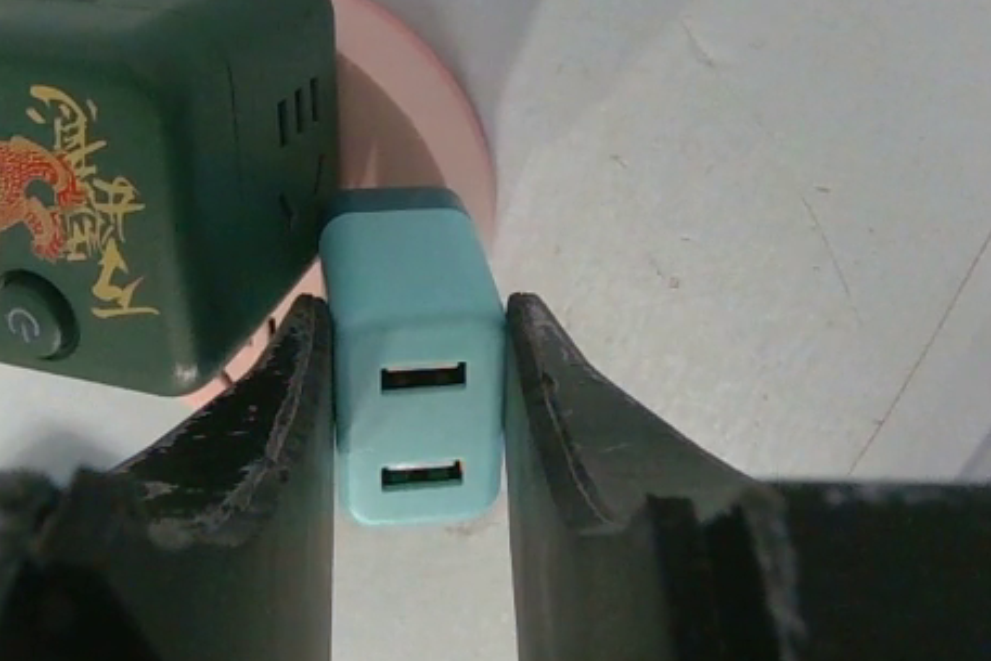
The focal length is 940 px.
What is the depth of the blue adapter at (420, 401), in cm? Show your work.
Physical size ≈ 5.3 cm
Edges: (406, 189), (429, 520)
Size in the image = √((429 - 406)² + (520 - 189)²) = 332 px
Depth = focal length × physical size / size in the image = 940 × 5.3 / 332 = 15.0 cm
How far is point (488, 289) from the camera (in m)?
0.140
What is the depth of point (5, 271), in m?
0.135
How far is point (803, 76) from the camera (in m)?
0.177
